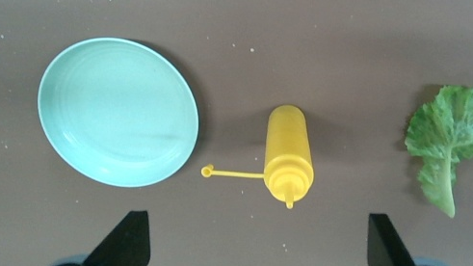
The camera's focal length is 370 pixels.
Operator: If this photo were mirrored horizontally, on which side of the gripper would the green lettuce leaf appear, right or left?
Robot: left
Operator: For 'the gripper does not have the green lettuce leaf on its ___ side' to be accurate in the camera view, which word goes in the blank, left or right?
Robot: left
